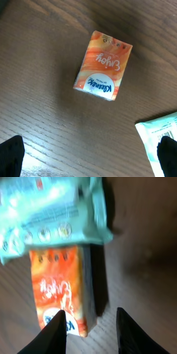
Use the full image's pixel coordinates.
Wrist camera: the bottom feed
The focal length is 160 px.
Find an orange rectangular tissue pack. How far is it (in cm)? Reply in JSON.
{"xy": [60, 289], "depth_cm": 12.3}
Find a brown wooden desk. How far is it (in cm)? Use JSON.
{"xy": [167, 300], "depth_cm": 12.7}
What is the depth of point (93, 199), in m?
0.120
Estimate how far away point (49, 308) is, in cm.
13.0
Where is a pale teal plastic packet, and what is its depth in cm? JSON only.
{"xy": [42, 213], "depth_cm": 12.8}
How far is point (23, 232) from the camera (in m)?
0.140
